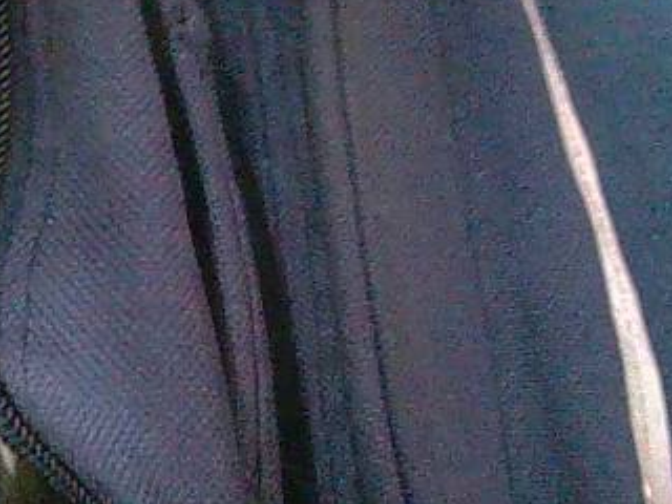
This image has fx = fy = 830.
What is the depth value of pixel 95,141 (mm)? 98 millimetres
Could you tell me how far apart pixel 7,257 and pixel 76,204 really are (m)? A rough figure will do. 0.01 metres
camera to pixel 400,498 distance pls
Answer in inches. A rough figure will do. 4 inches
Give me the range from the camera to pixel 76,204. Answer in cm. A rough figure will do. 9 centimetres
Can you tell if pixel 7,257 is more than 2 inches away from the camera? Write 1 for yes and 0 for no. 1
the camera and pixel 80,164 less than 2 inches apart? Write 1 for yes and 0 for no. 0
